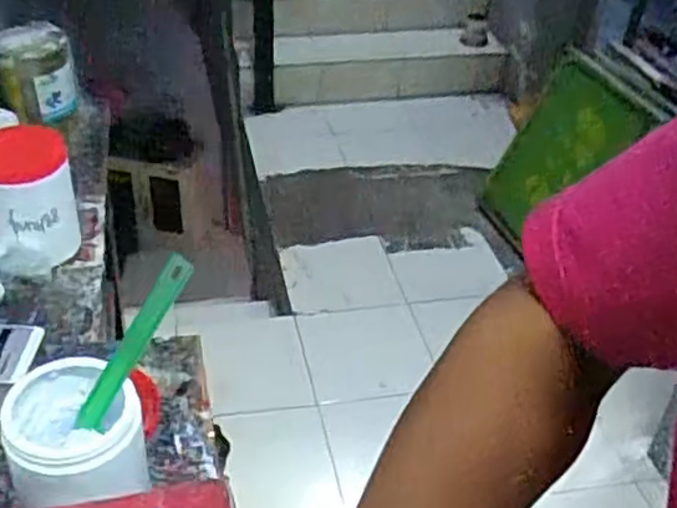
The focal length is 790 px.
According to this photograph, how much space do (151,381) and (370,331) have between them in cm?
128.5

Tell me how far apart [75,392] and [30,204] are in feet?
1.000

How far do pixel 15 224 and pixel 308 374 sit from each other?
108.5 centimetres

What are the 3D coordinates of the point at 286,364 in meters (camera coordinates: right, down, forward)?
(-0.123, 0.262, 1.872)

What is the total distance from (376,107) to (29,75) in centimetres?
195.5

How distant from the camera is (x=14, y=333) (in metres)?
0.734

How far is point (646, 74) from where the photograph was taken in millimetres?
2185

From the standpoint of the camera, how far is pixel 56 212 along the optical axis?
0.878 meters

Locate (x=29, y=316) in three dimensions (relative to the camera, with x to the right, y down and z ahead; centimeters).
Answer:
(-34.1, 7.0, 84.8)

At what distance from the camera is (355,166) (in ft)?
8.991

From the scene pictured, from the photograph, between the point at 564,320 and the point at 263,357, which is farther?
the point at 263,357

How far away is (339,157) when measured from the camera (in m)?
2.710

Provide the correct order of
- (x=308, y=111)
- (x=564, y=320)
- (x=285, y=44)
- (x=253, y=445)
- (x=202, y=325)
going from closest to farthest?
(x=564, y=320) < (x=253, y=445) < (x=202, y=325) < (x=285, y=44) < (x=308, y=111)

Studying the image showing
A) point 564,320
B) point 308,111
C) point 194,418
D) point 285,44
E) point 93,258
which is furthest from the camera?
point 308,111

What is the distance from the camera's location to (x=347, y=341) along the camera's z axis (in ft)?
6.450

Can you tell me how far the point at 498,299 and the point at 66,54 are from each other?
870 mm

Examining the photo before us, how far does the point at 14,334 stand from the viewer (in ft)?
2.404

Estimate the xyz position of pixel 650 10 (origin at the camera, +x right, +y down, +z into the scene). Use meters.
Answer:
(0.770, -0.604, 2.025)

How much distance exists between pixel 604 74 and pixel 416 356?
37.37 inches

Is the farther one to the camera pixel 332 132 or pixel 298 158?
pixel 332 132

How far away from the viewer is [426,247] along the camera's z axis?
2.257 meters

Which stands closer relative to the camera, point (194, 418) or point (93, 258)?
point (194, 418)

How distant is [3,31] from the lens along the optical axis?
1107 mm
